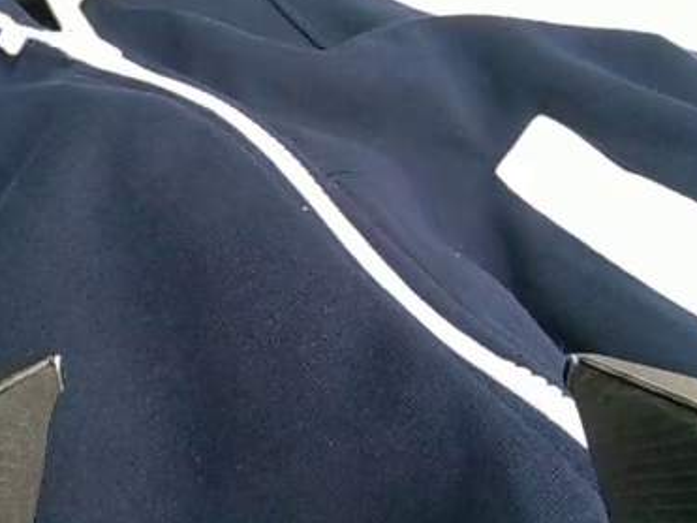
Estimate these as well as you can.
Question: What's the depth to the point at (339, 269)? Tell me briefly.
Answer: Approximately 14.0 centimetres.

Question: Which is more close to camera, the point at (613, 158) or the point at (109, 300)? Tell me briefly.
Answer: Pretty sure it's the point at (109, 300).

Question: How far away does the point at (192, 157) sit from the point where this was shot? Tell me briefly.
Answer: Its depth is about 15.7 centimetres.

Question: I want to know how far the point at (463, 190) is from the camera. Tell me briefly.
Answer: Around 24.1 centimetres.

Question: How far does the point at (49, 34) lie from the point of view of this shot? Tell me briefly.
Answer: That's 20.5 centimetres.

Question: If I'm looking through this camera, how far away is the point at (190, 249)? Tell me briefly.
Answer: 14.2 centimetres from the camera.

